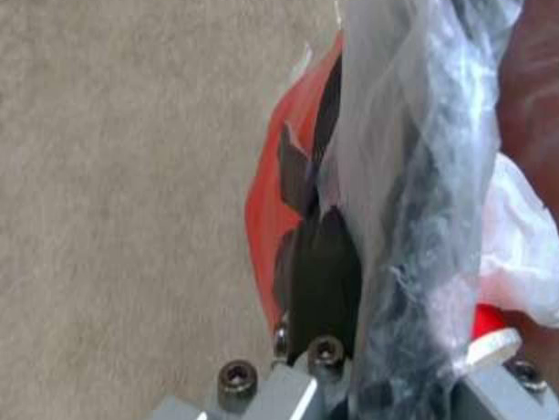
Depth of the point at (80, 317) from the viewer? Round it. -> approximately 39 centimeters
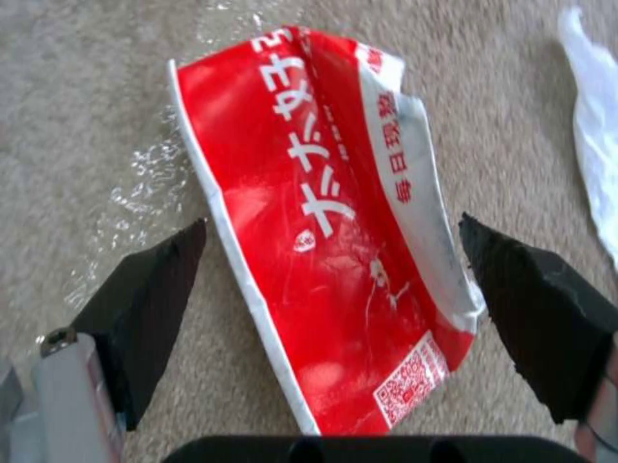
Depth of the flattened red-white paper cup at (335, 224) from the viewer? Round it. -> approximately 14 centimeters
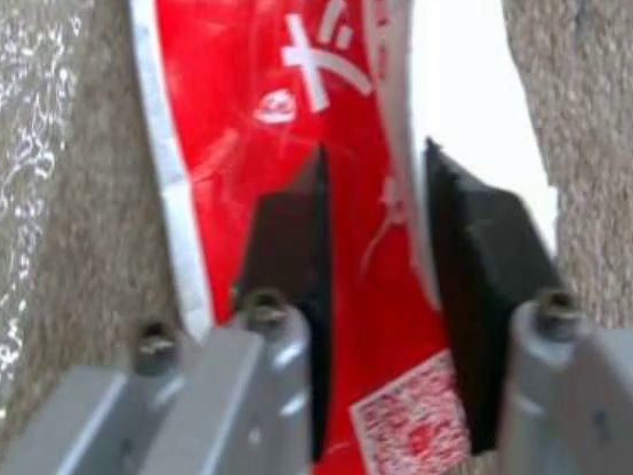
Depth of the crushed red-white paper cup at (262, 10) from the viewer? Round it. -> approximately 13 centimeters
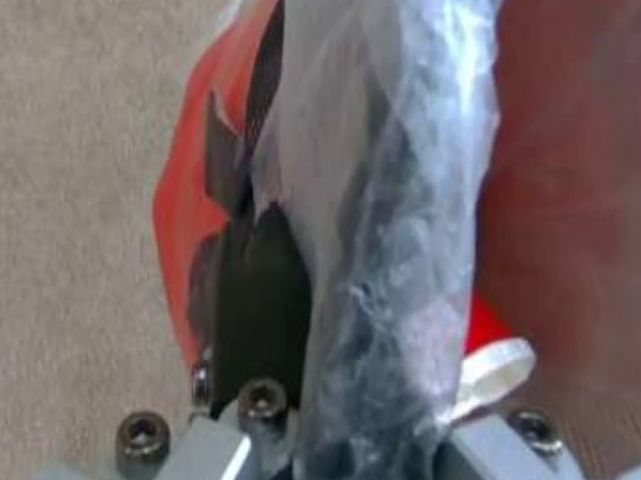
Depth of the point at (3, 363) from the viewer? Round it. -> approximately 38 centimeters
